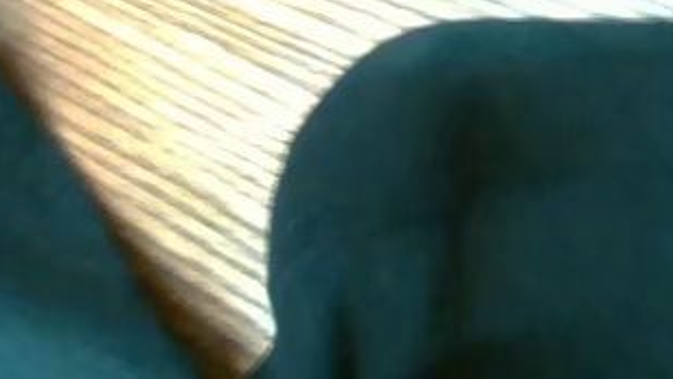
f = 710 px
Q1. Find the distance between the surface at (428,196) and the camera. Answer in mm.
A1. ~125 millimeters

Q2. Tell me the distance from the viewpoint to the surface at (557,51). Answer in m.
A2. ~0.13 meters

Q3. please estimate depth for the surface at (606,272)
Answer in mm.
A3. ~122 millimeters

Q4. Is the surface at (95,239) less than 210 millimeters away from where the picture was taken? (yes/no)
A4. yes

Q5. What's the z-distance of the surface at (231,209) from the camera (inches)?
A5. ~6 inches

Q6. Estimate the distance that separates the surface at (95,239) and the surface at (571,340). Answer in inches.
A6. ~4 inches

